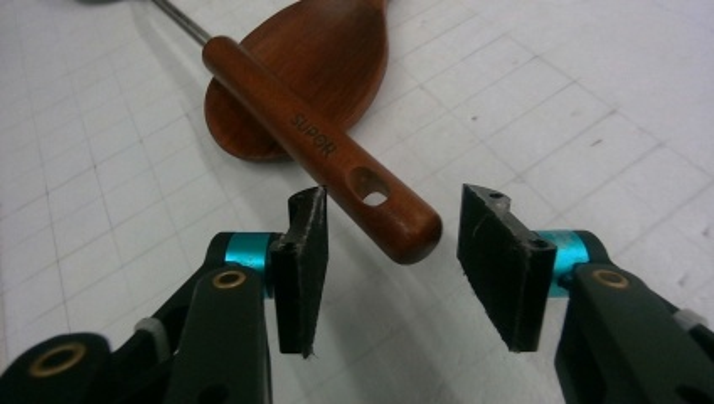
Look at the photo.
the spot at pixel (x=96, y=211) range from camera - 156 mm.
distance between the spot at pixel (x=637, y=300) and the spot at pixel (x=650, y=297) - 3 mm.
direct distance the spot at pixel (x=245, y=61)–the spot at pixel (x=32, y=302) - 124 mm.
